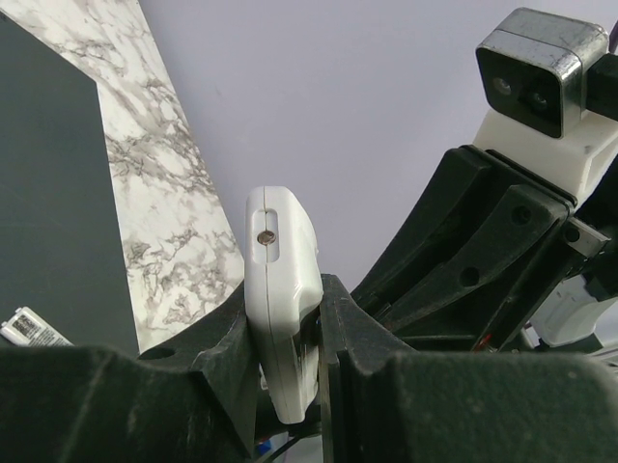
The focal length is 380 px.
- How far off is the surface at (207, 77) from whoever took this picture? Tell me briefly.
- The camera is 77.2 cm from the surface at (207, 77).
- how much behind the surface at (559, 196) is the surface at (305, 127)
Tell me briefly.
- Close to 60.8 cm.
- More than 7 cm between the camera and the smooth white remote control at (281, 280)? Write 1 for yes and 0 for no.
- 1
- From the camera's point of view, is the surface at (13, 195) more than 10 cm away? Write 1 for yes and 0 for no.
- 1
